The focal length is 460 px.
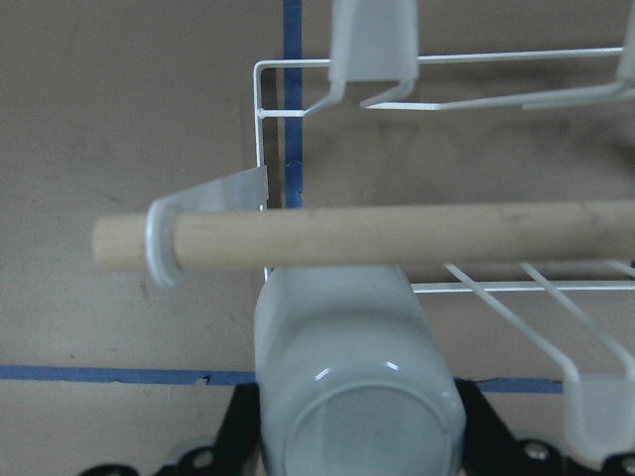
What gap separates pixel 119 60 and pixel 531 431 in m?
0.34

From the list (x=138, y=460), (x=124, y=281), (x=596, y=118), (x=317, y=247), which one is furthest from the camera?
(x=138, y=460)

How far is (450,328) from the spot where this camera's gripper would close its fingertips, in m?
0.14

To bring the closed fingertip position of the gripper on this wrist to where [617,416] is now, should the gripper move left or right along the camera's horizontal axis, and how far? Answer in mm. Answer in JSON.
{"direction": "right", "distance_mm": 67}

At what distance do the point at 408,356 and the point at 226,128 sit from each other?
189mm

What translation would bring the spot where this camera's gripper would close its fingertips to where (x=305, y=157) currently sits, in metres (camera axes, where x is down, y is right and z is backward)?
(-0.105, -0.020, -0.108)

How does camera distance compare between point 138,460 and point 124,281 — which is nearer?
point 124,281

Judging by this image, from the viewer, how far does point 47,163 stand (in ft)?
0.90

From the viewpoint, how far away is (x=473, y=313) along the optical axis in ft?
0.92

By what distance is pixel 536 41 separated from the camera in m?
0.25

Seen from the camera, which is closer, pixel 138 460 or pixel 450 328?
pixel 450 328

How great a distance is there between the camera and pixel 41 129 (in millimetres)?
272

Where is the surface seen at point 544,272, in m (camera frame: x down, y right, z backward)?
(0.020, 0.134, -0.275)

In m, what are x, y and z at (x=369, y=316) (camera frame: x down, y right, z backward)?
(0.023, 0.015, -0.137)

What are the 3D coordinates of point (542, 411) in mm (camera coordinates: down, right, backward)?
(109, 140, -290)

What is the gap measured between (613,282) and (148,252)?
10.89 inches

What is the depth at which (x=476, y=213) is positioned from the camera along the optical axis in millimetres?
97

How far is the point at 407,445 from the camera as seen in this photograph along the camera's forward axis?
0.12m

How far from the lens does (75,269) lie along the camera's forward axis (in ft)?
0.94

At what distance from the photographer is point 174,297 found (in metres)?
0.29

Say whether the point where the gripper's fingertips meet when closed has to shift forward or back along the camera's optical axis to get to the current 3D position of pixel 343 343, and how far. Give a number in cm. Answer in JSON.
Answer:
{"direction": "back", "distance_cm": 3.4}

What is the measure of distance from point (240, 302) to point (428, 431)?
0.18m

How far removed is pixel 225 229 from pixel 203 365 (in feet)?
0.72

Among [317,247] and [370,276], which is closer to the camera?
[317,247]

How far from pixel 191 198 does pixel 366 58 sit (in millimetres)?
55

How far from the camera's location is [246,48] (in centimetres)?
26.0

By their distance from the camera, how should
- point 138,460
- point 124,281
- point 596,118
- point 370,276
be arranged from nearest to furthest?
point 370,276 → point 596,118 → point 124,281 → point 138,460
